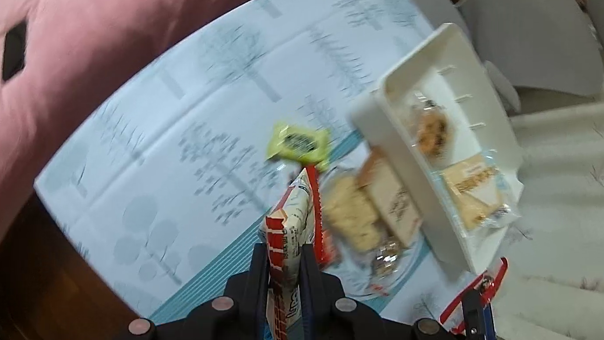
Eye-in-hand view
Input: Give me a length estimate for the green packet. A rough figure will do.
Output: 7 cm
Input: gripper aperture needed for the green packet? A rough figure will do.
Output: 4 cm
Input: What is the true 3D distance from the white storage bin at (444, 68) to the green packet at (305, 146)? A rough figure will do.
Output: 31 cm
